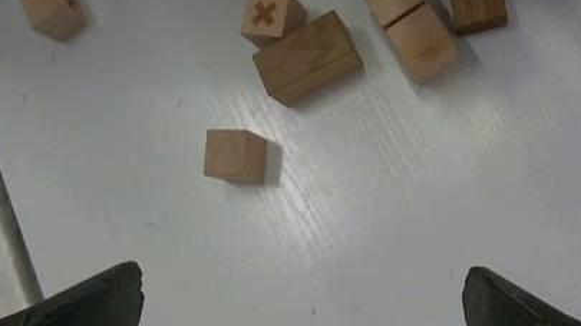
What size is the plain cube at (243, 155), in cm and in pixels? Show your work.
Physical span ≈ 3.9 cm
Opposite edges: (205, 155), (266, 155)
Apparent span = 266 - 205 = 61 px
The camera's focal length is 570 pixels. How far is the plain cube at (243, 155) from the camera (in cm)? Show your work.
Distance = focal length * physical span / apparent span = 570 * 3.9 / 61 = 36.4 cm
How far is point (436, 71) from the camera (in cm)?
34.7
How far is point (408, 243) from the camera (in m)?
0.347
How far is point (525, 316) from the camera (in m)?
0.105
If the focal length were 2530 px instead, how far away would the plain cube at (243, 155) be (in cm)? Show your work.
Distance = focal length * physical span / apparent span = 2530 * 3.9 / 61 = 161.8 cm
